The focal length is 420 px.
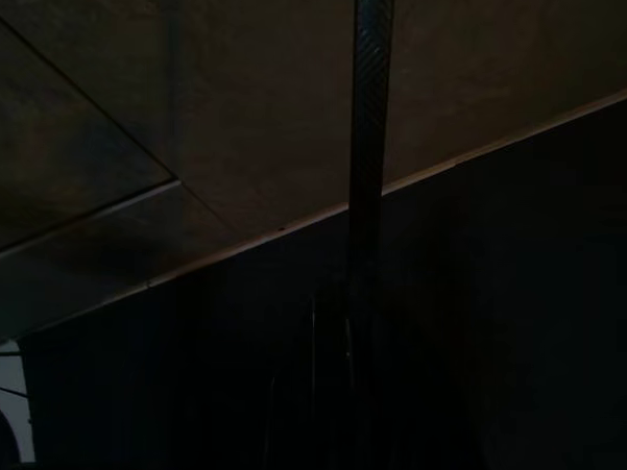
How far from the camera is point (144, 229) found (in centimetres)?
49.7

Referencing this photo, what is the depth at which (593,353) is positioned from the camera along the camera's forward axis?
627 millimetres

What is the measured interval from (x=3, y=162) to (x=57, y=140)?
0.044 m

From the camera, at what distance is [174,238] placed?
0.550m

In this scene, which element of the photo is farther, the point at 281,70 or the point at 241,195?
the point at 241,195

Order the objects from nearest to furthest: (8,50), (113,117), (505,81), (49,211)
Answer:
(8,50), (113,117), (49,211), (505,81)

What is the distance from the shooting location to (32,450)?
2.335 ft

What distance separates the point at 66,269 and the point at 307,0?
0.430 m

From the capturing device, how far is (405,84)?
41.9cm

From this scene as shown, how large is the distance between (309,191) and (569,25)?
1.110 feet

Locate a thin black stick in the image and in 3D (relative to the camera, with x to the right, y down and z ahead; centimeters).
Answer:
(369,142), at (1.0, -1.6, 7.5)

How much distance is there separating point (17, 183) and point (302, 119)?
24.8cm

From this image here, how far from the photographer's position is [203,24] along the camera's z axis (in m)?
0.269

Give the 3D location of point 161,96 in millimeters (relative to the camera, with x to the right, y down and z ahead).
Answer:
(-113, -103, 311)

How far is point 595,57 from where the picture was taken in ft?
1.672

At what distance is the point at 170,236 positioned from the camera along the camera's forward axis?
21.22 inches

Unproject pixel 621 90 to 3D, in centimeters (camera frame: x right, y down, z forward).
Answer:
(47.7, -22.5, 64.8)

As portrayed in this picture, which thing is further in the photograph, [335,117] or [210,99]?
[335,117]
